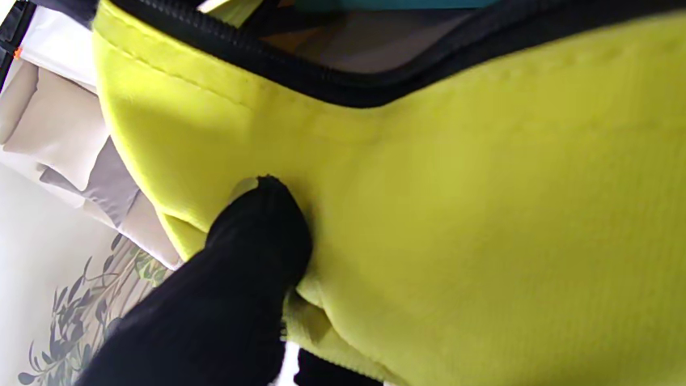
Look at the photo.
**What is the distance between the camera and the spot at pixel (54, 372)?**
Around 69.5 cm.

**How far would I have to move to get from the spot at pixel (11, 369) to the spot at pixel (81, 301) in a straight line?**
Around 18.3 cm.

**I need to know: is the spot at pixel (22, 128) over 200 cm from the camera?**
Nope.

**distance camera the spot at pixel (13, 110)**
Around 90.0 cm.

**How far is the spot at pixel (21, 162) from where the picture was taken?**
Around 87.0 cm.

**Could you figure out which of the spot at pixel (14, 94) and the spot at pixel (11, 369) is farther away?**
The spot at pixel (14, 94).

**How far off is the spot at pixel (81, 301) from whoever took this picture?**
Around 72.2 cm.

